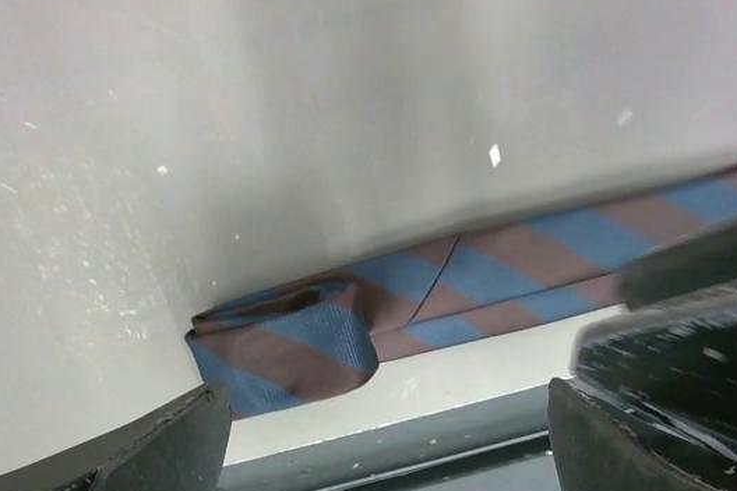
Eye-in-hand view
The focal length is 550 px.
sensor-to-brown-and-blue striped fabric necktie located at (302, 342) distance (cm): 21
end effector lateral offset to the brown-and-blue striped fabric necktie (cm): 3 to the left
